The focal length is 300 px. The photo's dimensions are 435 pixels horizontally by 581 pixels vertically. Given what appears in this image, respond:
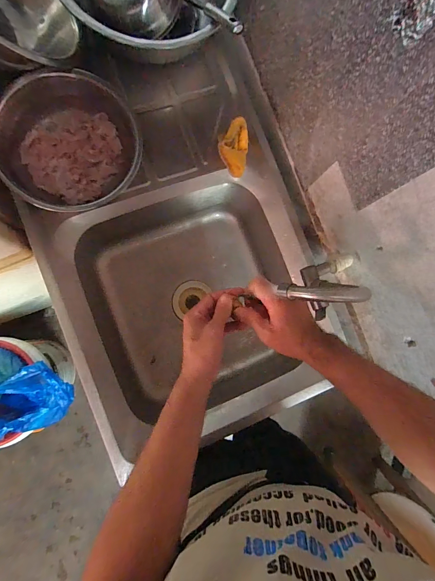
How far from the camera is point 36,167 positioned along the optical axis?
0.531 metres

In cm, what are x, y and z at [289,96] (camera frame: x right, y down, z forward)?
(13.8, -37.3, 57.4)

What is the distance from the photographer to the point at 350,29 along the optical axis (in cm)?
40.7

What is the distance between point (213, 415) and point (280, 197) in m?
0.467

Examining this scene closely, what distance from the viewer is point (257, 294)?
41.5 cm

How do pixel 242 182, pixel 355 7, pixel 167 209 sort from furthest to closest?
1. pixel 167 209
2. pixel 242 182
3. pixel 355 7

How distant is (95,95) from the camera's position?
21.42 inches

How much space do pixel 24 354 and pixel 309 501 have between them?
0.952 metres

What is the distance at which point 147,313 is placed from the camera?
2.456 feet

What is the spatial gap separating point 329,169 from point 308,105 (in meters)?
0.118

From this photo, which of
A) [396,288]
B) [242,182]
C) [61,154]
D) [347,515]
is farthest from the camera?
[242,182]

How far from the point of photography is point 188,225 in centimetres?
77.7

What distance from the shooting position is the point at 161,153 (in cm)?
59.9

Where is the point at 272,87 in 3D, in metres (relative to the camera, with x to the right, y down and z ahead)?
(0.114, -0.422, 0.620)

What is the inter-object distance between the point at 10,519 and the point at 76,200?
1498mm

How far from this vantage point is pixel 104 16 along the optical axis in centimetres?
56.4

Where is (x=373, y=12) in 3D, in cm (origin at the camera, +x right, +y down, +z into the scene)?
(19.1, -34.1, 36.9)

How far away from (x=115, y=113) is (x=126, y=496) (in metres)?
0.624

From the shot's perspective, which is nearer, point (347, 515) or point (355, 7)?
point (347, 515)

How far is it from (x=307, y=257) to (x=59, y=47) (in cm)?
62.0

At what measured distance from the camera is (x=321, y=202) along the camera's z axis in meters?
0.594

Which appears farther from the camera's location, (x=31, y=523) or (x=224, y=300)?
(x=31, y=523)
